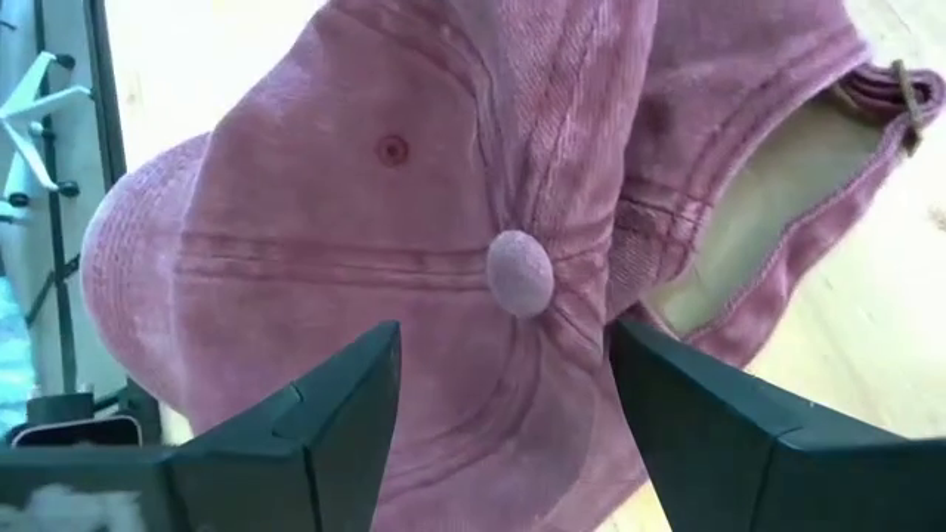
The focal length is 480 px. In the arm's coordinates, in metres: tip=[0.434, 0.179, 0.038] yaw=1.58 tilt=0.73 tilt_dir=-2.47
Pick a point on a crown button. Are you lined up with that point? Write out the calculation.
Crown button: pixel (518, 274)
Spot straight below the gripper: (522, 347)
Gap right in the image: about 0.007 m
Gap up in the image: about 0.013 m
Image right, in the arm's axes = (cos(yaw), sin(yaw)) = (cos(1.58), sin(1.58)) = (-0.009, 1.000)
Image up, in the arm's axes = (-sin(yaw), cos(yaw)) = (-1.000, -0.009)
Move = gap right * image right + gap up * image up = 0.007 * (-0.009, 1.000) + 0.013 * (-1.000, -0.009) = (-0.013, 0.007) m
Goal = tip + move = (0.434, 0.179) + (-0.013, 0.007) = (0.421, 0.186) m
Length of the move = sqrt((-0.013)^2 + 0.007^2) = 0.015 m
Lined up (within 0.02 m)? 0.015 < 0.02, so yes
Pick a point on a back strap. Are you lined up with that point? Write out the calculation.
Back strap: pixel (874, 86)
Spot straight below the gripper: (522, 347)
Gap right in the image: about 0.080 m
Gap up in the image: about 0.063 m
Image right, in the arm's axes = (cos(yaw), sin(yaw)) = (cos(1.58), sin(1.58)) = (-0.009, 1.000)
Image up, in the arm's axes = (-sin(yaw), cos(yaw)) = (-1.000, -0.009)
Move = gap right * image right + gap up * image up = 0.080 * (-0.009, 1.000) + 0.063 * (-1.000, -0.009) = (-0.064, 0.079) m
Goal = tip + move = (0.434, 0.179) + (-0.064, 0.079) = (0.370, 0.258) m
Length of the move = sqrt((-0.064)^2 + 0.079^2) = 0.102 m
Lined up (within 0.02 m)? 0.102 >= 0.02, so no
